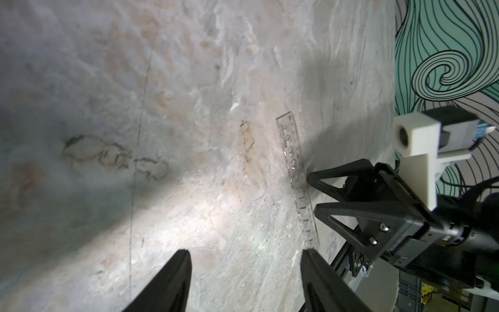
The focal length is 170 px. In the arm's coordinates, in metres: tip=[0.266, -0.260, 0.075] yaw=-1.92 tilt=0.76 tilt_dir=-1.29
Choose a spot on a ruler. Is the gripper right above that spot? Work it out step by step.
Ruler: at (288, 131)
Going straight down, the gripper lands at: (197, 219)
Offset right in the image ≈ 0.116 m
Offset up in the image ≈ 0.075 m
Image right, in the arm's axes = (cos(yaw), sin(yaw)) = (cos(-1.92), sin(-1.92)) = (-0.342, -0.940)
Image up, in the arm's axes = (-sin(yaw), cos(yaw)) = (0.940, -0.342)
Move = offset right × image right + offset up × image up = 0.116 × (-0.342, -0.940) + 0.075 × (0.940, -0.342) = (0.031, -0.135) m
Target = tip + move = (0.266, -0.260) + (0.031, -0.135) = (0.297, -0.395) m
Distance to move = √(0.031² + (-0.135)²) = 0.139 m
Lined up (within 0.02 m)? 0.139 ≥ 0.02, so no
